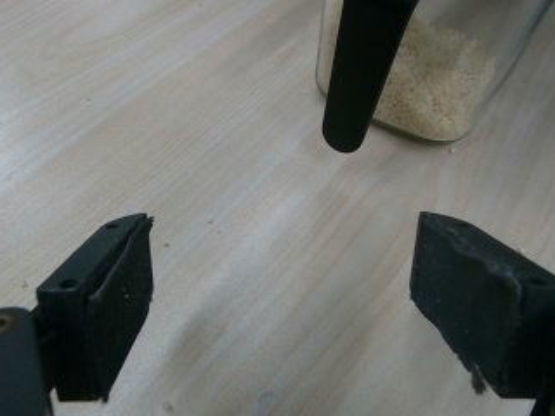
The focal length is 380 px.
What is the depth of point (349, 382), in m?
0.113
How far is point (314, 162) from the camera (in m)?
0.159
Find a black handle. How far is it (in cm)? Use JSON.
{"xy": [373, 19], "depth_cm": 10.1}
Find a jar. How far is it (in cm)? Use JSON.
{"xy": [463, 39], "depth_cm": 12.9}
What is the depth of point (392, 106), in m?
0.156
